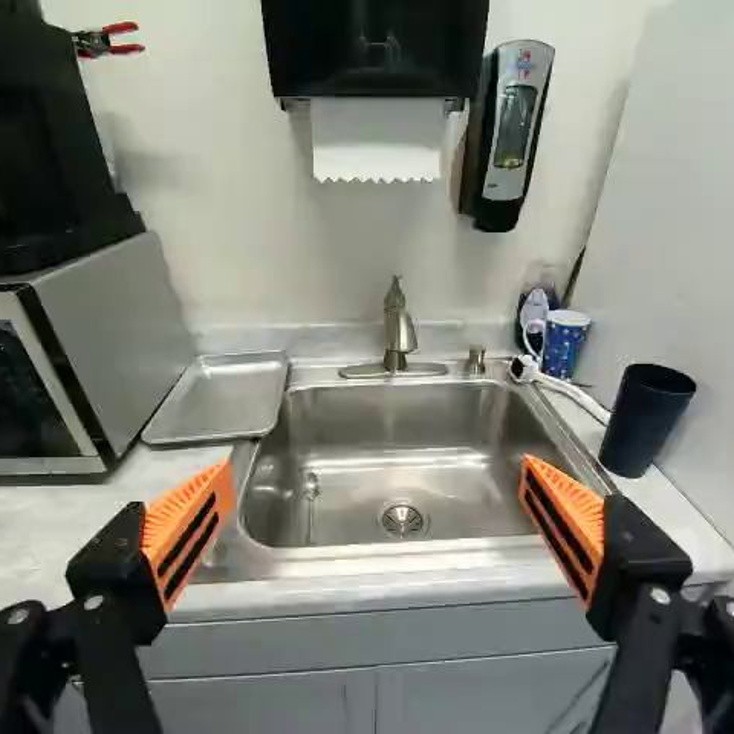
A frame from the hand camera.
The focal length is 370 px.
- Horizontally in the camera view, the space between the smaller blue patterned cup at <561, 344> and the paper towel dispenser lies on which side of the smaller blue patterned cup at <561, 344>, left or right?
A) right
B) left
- B) left
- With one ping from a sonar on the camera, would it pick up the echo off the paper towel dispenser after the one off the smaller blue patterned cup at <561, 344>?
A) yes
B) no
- B) no
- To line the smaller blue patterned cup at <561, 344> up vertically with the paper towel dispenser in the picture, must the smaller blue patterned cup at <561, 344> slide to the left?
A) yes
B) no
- A) yes
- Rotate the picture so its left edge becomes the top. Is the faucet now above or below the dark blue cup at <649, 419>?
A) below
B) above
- B) above
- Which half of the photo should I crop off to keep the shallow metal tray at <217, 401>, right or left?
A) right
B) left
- A) right
